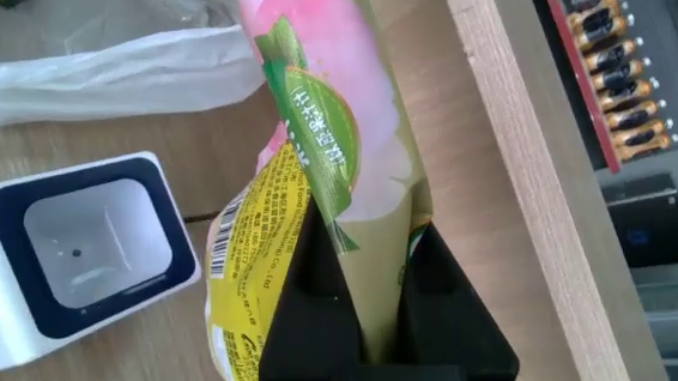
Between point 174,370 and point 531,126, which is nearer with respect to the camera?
point 531,126

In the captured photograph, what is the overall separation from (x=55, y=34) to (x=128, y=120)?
7.7 centimetres

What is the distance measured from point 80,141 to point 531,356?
475mm

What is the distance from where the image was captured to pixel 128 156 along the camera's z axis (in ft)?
0.790

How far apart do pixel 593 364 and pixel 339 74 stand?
256 mm

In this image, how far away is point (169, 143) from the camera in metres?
0.333

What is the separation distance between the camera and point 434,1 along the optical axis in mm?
412

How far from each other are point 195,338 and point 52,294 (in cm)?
13.2

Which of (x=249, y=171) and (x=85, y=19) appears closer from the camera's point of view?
(x=85, y=19)

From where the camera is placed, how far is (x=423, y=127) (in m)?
0.445

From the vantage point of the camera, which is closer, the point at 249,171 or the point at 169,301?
the point at 169,301

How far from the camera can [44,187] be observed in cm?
20.4

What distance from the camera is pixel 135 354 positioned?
0.884 feet

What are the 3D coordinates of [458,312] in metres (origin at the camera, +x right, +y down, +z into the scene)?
(0.022, 0.023, 0.073)

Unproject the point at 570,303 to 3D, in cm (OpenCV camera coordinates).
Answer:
(13.8, 6.8, 23.5)

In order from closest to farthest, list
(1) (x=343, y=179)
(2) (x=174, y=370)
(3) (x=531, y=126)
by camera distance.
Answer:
(1) (x=343, y=179) < (3) (x=531, y=126) < (2) (x=174, y=370)

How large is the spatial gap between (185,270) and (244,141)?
0.604 ft

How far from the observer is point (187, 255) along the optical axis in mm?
250

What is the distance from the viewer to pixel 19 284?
18.8 cm

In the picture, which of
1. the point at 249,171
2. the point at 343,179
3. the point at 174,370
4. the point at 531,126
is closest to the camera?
the point at 343,179

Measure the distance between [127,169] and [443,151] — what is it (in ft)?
1.045

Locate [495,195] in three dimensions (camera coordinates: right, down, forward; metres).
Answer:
(0.161, 0.006, 0.410)

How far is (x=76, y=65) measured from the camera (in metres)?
0.231
